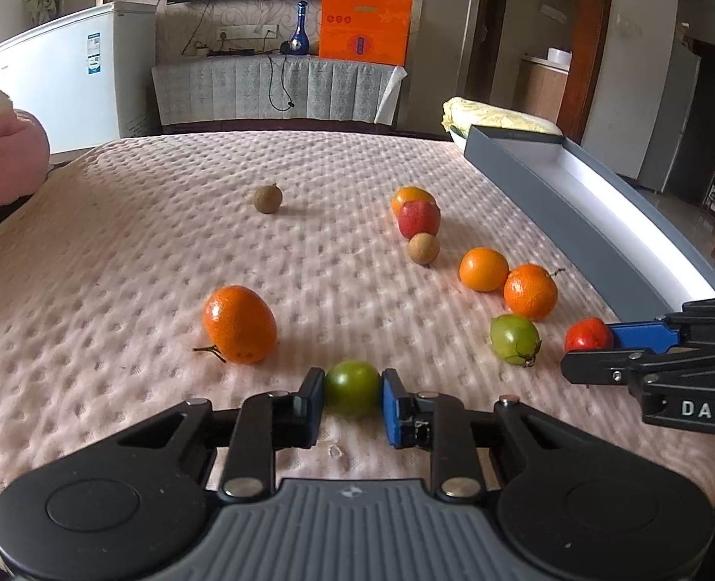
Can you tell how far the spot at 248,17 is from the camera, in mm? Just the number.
1572
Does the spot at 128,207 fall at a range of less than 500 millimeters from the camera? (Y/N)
Y.
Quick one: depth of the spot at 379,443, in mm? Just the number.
154
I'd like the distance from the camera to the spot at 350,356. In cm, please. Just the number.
19.4
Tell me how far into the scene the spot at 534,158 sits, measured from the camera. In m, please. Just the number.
0.412
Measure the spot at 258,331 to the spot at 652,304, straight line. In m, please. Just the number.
0.259
